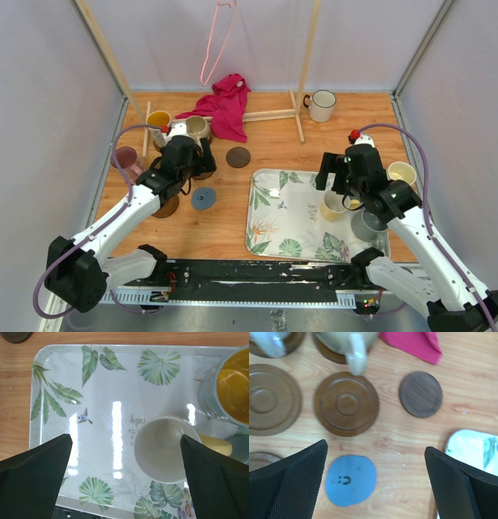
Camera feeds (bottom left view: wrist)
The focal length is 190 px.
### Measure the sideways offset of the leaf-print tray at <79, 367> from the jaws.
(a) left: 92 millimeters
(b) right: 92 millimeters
a

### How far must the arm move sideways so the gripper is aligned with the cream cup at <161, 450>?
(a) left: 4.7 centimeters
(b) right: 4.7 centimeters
b

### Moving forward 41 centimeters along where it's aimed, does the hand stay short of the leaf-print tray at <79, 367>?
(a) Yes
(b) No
b

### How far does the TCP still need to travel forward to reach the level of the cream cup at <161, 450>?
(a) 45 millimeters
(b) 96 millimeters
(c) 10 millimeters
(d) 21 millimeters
a

